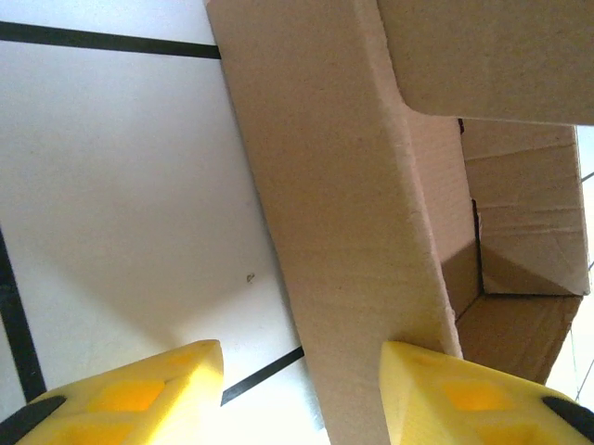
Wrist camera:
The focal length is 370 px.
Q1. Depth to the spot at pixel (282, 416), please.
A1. 4.7 inches

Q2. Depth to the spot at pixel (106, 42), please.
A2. 3.5 inches

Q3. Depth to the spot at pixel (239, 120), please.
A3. 4.3 inches

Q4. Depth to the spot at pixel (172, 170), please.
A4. 3.9 inches

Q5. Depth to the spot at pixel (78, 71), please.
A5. 3.4 inches

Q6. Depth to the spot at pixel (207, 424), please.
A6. 3.2 inches

